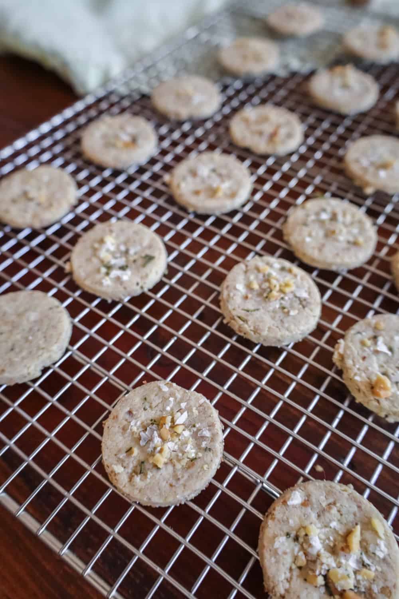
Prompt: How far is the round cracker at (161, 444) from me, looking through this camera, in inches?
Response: approximately 9.6 in

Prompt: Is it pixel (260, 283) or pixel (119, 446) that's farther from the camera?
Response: pixel (260, 283)

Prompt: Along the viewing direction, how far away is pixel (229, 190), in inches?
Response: approximately 12.9 in

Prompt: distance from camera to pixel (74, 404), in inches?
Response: approximately 10.3 in

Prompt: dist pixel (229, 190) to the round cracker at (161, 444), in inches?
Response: approximately 5.4 in

